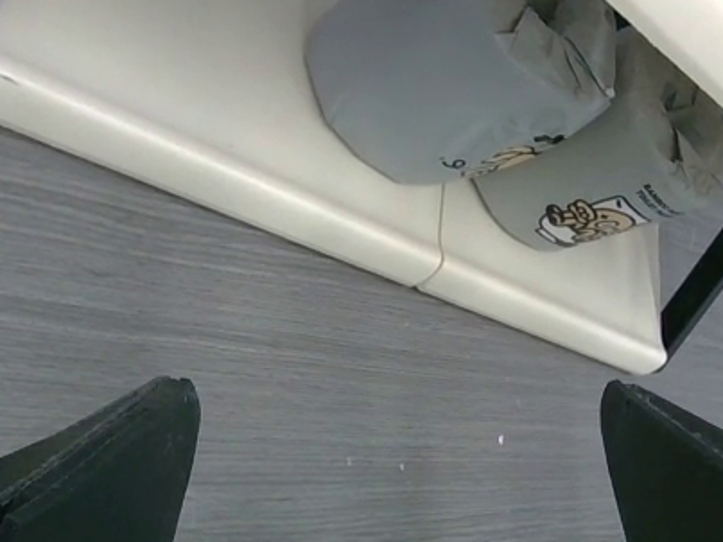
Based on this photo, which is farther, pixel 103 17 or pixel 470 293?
pixel 470 293

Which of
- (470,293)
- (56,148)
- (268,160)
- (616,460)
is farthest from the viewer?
(470,293)

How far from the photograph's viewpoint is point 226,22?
13.14 inches

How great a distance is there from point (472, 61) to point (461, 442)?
211mm

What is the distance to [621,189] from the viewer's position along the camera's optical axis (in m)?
0.36

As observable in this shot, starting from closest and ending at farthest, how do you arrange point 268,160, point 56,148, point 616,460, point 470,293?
1. point 616,460
2. point 56,148
3. point 268,160
4. point 470,293

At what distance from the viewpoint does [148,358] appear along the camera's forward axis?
0.30m

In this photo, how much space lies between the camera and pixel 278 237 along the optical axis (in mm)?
354

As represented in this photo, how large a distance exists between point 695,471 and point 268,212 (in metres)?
0.26

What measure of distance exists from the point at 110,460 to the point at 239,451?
212 mm

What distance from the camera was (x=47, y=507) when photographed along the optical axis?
9.0 centimetres

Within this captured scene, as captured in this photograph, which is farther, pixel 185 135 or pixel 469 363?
pixel 469 363

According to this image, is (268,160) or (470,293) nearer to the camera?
(268,160)

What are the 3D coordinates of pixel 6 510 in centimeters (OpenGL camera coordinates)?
(-4.1, -2.8, -8.3)

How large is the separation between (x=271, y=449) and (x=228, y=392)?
1.32 inches

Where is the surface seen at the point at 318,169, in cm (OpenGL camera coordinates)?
(-2.0, 4.8, -34.5)

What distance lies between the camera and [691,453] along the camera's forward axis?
0.10m

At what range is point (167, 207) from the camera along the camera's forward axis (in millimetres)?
323

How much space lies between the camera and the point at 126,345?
296 millimetres

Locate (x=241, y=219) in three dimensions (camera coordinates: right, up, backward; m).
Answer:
(-0.056, 0.024, -0.339)

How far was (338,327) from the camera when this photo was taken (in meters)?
0.36

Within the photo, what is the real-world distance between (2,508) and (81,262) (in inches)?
8.87

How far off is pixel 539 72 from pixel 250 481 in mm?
215
